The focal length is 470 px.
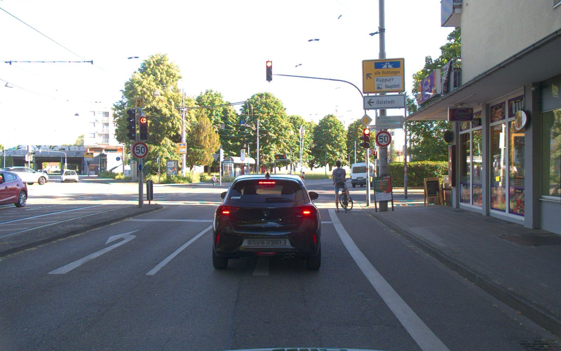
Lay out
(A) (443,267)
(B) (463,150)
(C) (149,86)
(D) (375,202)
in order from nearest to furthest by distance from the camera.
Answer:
(A) (443,267), (B) (463,150), (D) (375,202), (C) (149,86)

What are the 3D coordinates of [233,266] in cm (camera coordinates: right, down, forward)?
(-82, 141, 748)

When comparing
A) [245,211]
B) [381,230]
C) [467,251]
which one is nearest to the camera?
[245,211]

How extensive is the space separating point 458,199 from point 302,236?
11.4m

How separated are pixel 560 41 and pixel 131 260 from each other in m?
7.59

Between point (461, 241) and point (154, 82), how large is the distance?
53875 millimetres

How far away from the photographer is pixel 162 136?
6058 centimetres

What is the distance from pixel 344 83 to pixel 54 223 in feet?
35.5

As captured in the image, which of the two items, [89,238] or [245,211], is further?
[89,238]

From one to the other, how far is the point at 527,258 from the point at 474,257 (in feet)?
2.56

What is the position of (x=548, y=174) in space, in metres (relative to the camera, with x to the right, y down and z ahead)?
(5.95, 0.04, 10.66)

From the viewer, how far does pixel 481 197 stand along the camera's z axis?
14616 mm

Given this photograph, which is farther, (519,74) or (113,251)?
(519,74)

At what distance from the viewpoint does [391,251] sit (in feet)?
29.6

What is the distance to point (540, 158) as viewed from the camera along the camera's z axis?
10.6 m

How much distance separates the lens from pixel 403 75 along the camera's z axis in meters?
17.4

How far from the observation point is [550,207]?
10.3 metres

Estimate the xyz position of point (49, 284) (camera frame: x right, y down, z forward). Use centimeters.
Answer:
(-315, 142, 631)

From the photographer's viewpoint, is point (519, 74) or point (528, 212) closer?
point (519, 74)

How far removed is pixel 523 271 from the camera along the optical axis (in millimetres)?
6614

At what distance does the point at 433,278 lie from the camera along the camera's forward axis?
22.4ft

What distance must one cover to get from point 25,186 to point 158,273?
50.4ft

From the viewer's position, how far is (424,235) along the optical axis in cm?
1021
